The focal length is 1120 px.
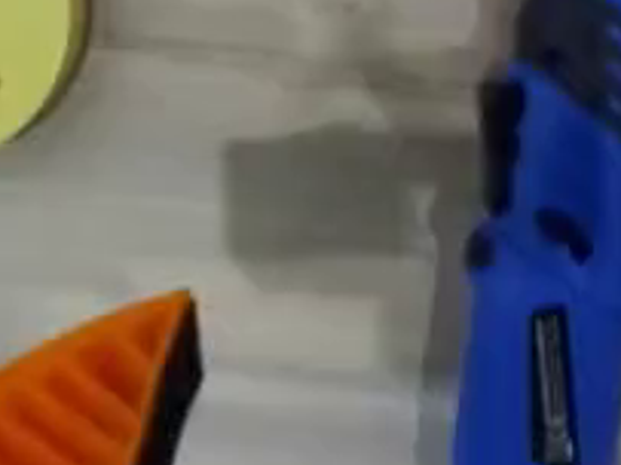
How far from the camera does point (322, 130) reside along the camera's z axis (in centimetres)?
31.7

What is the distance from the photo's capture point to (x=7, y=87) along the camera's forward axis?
30.4cm

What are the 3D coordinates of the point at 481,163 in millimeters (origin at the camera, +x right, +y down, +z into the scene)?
(49, -20, 316)

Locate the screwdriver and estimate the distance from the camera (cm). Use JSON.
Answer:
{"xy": [570, 310], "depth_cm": 28.3}

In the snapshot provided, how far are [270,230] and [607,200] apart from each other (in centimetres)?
10.0

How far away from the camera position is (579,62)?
0.887 feet

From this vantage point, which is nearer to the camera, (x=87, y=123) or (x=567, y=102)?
(x=567, y=102)

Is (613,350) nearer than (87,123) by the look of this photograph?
Yes

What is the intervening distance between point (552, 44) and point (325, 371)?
0.123 metres

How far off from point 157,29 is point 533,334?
0.131 meters

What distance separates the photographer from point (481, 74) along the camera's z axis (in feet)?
1.014

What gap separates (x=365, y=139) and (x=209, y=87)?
0.149 feet

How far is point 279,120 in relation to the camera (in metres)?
0.317

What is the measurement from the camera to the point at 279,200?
324 mm

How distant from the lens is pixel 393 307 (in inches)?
13.02

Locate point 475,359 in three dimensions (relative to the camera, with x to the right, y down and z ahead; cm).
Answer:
(4.5, 3.4, 29.7)

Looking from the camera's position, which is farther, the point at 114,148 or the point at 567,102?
the point at 114,148

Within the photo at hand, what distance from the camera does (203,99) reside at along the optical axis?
31.7 centimetres
